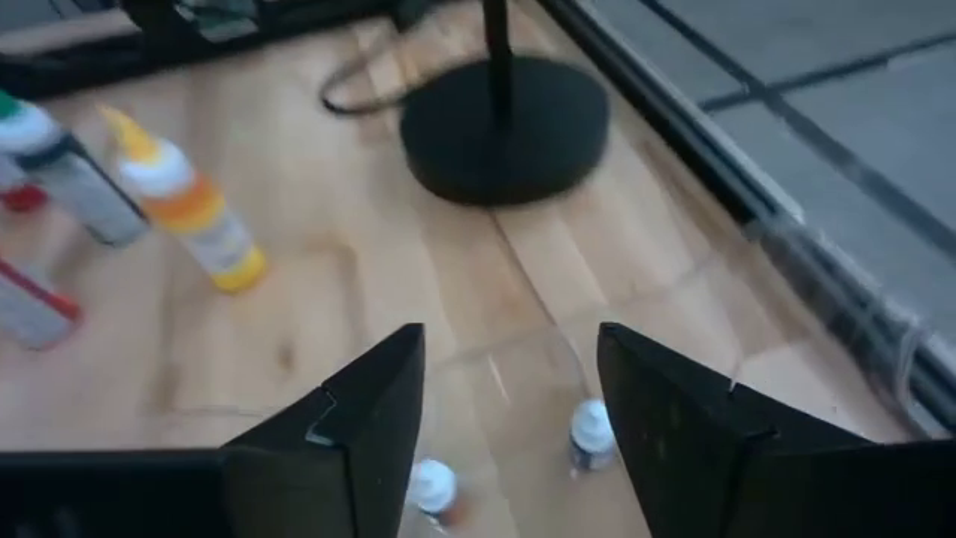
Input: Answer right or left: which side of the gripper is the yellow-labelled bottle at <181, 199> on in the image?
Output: left
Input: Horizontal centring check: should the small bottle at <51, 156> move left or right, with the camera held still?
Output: right
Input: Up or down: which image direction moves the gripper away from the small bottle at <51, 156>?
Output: down
